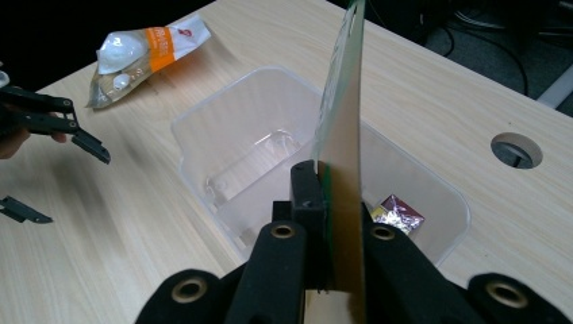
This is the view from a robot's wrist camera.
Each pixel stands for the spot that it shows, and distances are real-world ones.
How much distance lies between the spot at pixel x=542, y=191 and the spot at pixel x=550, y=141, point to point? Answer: 6.9 cm
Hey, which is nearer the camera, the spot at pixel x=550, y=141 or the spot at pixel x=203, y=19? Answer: the spot at pixel x=550, y=141
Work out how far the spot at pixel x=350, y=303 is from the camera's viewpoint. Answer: 6.4 cm
